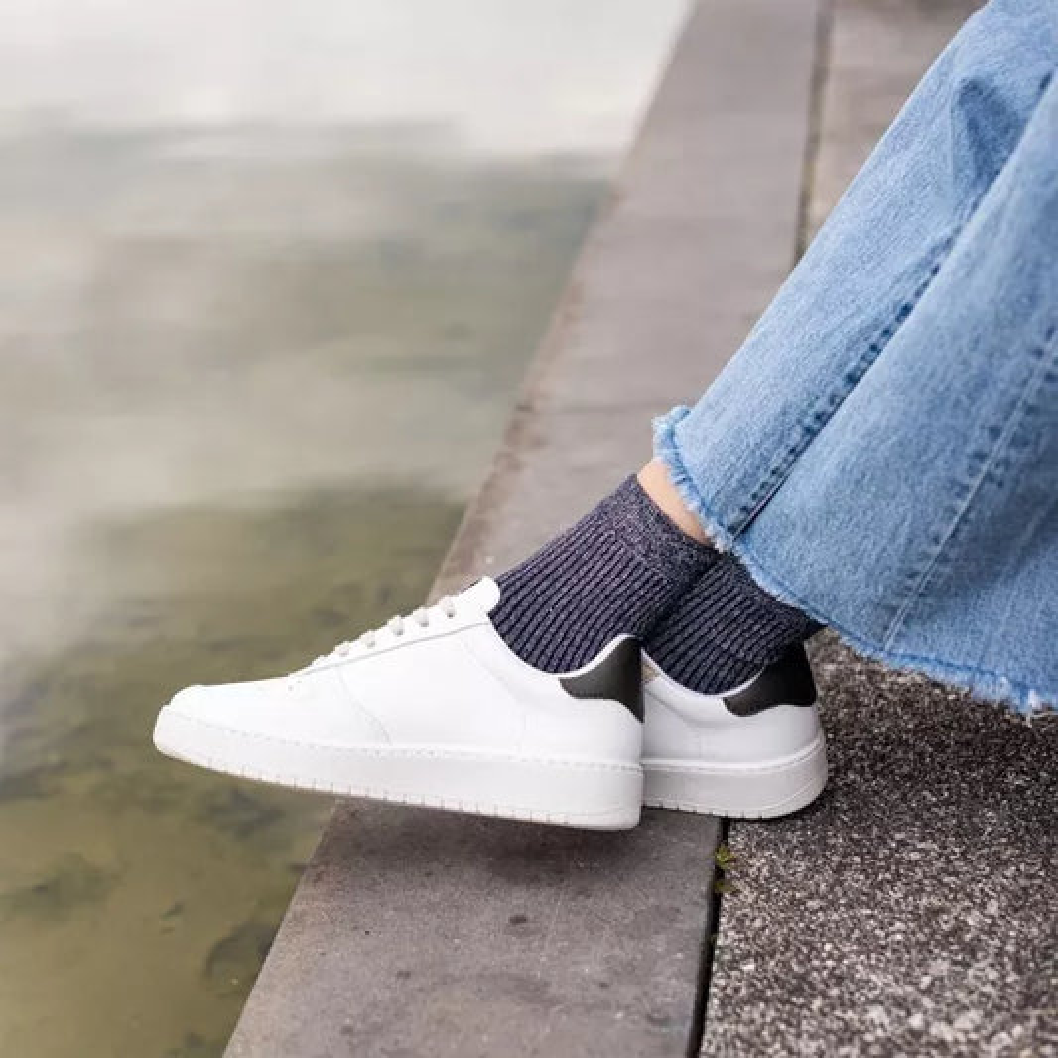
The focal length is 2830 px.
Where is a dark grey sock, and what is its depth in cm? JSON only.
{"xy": [598, 582], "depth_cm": 160.4}
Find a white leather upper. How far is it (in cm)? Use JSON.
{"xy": [423, 693], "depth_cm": 159.4}
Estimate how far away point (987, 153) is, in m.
1.495
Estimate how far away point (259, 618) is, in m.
2.116
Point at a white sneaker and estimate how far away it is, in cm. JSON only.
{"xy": [433, 721], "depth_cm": 158.8}
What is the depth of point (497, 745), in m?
1.585
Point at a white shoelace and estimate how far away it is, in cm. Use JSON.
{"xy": [394, 628], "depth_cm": 161.8}
